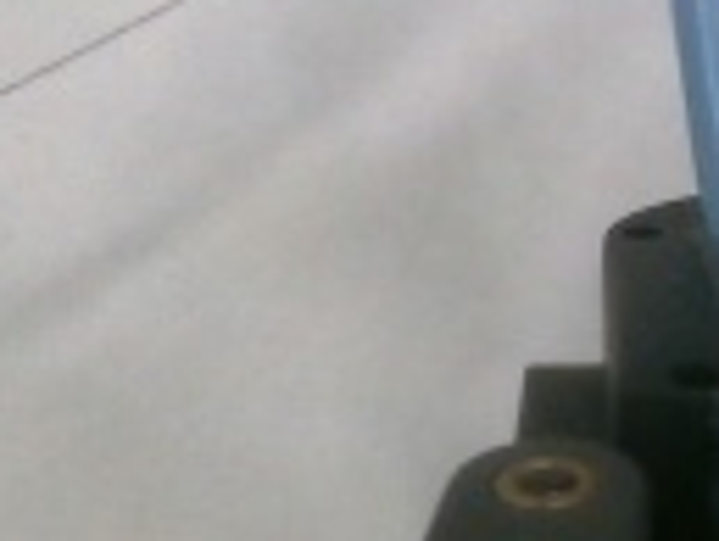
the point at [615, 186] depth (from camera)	17 cm
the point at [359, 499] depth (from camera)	14 cm
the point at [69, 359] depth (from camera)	14 cm
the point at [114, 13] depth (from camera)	16 cm
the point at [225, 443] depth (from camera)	14 cm
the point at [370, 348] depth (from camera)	15 cm
